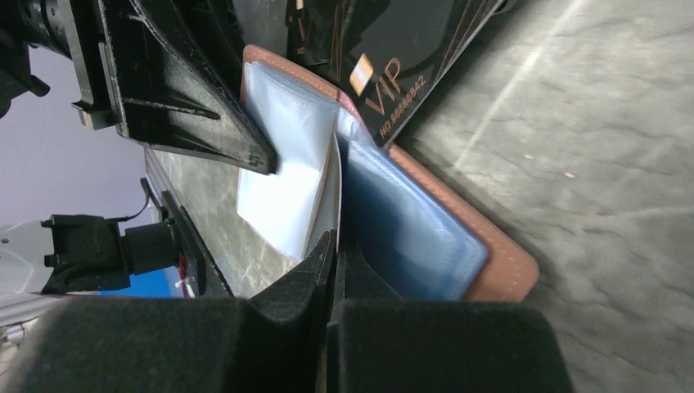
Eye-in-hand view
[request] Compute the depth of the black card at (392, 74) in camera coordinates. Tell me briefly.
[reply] It's about 117mm away.
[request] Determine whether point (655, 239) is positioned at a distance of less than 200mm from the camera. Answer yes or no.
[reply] yes
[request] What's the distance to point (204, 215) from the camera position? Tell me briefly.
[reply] Roughly 387mm.
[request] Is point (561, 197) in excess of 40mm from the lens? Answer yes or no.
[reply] yes
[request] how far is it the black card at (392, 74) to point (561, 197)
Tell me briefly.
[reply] Close to 63mm.
